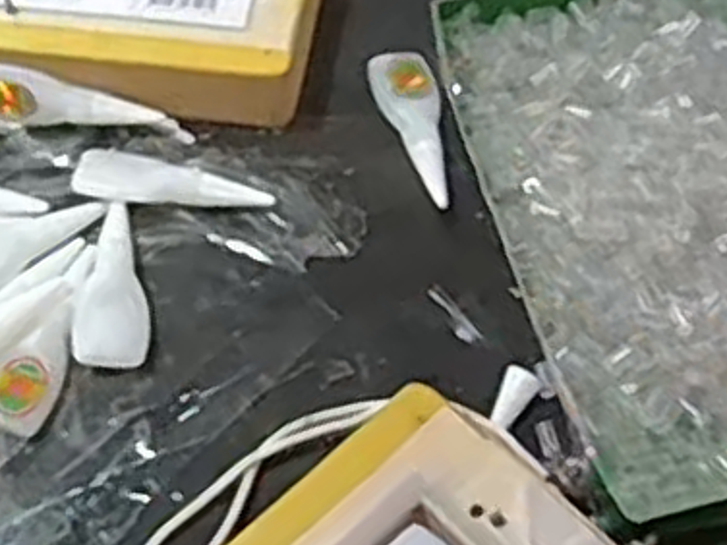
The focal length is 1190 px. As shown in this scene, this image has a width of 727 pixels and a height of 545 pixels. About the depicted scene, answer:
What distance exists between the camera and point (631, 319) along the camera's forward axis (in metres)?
0.476

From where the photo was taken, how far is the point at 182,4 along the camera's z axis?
536 mm

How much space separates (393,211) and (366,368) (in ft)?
0.243

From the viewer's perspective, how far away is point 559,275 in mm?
486

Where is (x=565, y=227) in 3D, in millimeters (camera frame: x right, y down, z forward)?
(83, -19, 492)

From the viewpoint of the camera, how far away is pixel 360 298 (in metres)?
0.503

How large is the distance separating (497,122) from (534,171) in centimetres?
3.5

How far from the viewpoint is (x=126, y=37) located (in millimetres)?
530

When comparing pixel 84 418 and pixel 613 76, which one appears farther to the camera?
pixel 613 76

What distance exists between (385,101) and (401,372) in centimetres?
13.3

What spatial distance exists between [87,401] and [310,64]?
18.9 cm

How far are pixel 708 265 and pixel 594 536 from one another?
132mm

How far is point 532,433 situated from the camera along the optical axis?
472 mm

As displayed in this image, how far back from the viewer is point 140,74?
53.0 cm

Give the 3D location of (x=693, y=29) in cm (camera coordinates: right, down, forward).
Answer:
(15.1, -11.2, 55.3)

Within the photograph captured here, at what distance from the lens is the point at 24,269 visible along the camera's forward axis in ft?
1.624

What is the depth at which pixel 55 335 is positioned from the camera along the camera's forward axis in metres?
0.476

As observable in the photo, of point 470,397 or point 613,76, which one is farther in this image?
point 613,76

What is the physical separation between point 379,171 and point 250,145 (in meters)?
0.062

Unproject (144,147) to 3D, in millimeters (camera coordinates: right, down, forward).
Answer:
(-100, -57, 538)
